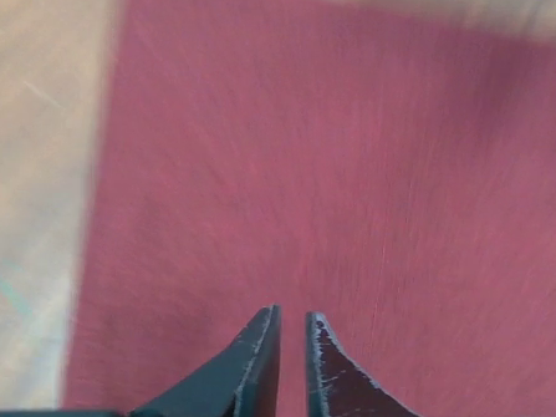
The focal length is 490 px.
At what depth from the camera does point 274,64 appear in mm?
230

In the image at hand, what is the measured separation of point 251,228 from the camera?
224 millimetres

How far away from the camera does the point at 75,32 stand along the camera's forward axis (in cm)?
23.1

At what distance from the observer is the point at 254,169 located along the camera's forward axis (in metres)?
0.226

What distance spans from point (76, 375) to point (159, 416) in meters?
0.169

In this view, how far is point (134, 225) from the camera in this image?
0.222 metres

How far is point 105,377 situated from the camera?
0.218 metres

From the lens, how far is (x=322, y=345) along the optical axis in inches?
4.29

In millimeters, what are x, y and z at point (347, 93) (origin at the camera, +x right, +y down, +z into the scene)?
(33, -54, 230)

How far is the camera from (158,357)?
0.719 feet

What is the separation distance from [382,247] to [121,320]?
4.87 inches

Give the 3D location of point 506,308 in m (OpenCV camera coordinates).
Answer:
(0.112, 0.049, 0.226)

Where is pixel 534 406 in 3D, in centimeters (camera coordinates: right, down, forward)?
(12.7, 9.8, 22.3)

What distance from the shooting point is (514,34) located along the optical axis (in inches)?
9.31

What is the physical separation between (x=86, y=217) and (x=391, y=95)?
0.151 metres

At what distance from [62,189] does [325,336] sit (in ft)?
0.521

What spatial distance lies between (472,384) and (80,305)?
0.187m

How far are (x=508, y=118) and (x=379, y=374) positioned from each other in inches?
5.46
